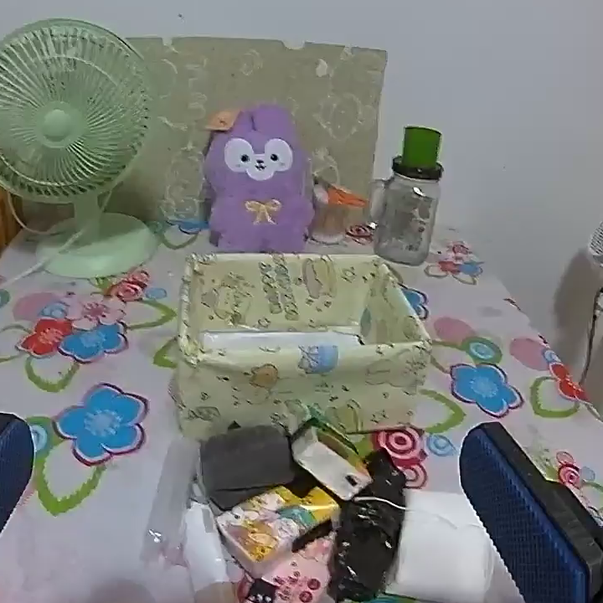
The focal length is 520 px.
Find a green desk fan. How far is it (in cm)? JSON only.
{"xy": [59, 102], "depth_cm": 49.9}
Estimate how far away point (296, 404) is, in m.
0.398
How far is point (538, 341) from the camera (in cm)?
55.1
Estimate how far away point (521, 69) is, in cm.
70.6
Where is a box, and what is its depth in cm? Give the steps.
Pixel: (361, 382)
Opposite edges: (179, 345), (430, 345)
Size in the image = 430 - 179 = 251 px
Physical size ≈ 19.3 cm
Depth = focal length × physical size / size in the image = 520 × 19.3 / 251 = 40.0 cm
